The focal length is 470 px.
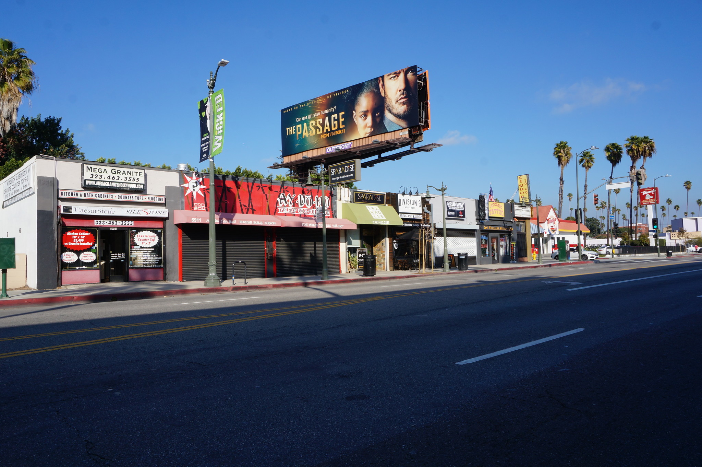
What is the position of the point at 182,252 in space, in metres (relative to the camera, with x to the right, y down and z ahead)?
(-7.75, 0.85, 21.50)

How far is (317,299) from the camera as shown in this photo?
13.1 metres

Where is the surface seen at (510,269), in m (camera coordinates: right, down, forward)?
(10.24, 2.34, 29.98)

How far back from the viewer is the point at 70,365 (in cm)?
568

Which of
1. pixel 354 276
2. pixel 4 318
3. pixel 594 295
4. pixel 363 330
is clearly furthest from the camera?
pixel 354 276

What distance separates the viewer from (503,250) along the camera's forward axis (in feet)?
131

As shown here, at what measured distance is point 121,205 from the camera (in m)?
19.6

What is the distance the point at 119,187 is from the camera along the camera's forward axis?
19406 mm

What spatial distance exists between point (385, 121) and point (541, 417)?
27.4 meters

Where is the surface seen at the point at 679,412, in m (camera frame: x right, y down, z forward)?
(2.86, 1.56, 4.06)

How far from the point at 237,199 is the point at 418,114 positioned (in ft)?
40.1

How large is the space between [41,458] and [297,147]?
3340 centimetres

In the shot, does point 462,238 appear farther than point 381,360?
Yes

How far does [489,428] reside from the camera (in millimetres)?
3707

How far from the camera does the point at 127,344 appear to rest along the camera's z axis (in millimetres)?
6871

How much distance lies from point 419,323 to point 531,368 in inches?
127

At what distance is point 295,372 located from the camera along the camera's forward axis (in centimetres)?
534

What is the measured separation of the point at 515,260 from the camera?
41.2 meters

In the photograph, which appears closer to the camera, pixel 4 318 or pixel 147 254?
pixel 4 318

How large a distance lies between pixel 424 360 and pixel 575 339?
106 inches

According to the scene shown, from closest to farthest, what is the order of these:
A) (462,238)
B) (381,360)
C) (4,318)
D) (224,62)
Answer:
(381,360) → (4,318) → (224,62) → (462,238)

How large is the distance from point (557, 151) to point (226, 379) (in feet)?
221

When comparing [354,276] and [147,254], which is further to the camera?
[354,276]
